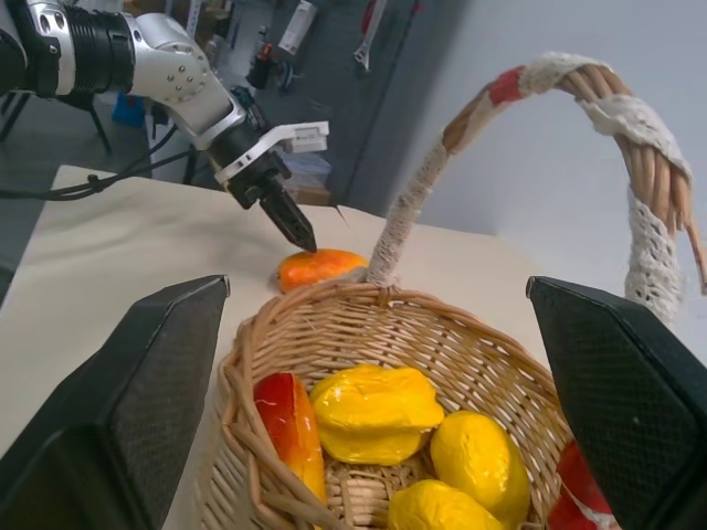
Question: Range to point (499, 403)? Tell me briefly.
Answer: Estimated at 29 centimeters.

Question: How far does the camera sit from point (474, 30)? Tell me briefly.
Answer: About 90 centimeters from the camera.

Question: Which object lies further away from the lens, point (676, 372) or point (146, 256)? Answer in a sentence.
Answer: The more distant is point (146, 256).

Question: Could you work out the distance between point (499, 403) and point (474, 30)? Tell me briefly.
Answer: Roughly 86 centimeters.

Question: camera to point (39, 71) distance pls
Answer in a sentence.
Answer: It's about 28 centimeters away.

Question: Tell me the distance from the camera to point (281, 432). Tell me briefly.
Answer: Estimated at 22 centimeters.

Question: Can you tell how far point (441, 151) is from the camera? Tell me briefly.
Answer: 24 centimeters from the camera.

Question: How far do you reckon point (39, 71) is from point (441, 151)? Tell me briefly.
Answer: Just about 26 centimeters.

